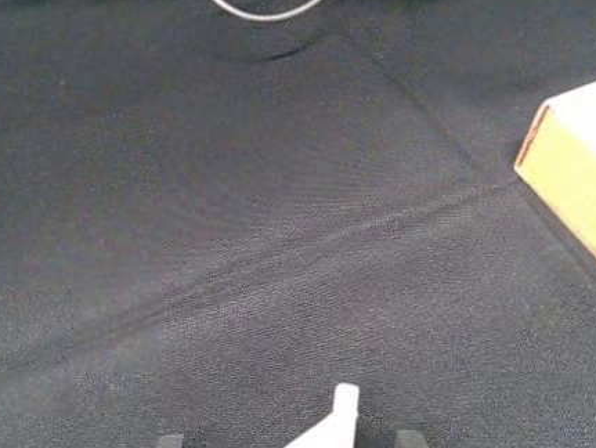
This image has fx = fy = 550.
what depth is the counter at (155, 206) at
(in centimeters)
25.4 cm

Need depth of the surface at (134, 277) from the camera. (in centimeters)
23.1 cm

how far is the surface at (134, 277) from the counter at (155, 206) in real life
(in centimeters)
3.9 cm

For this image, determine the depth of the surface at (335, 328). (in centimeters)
21.8 cm

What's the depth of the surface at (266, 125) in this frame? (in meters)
0.287 m

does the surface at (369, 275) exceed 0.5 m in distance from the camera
no

